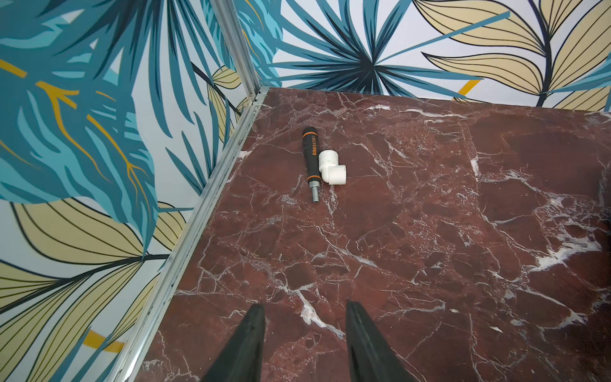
Could you tell me the width of the white plastic pipe elbow located at (332, 170)? Give it in centimetres. No need to be exact. Leave out the unit.
=> 5
In this picture, how far from the camera is the white plastic pipe elbow located at (332, 170)? Give it in centimetres. No need to be exact. Leave out the unit.
=> 39
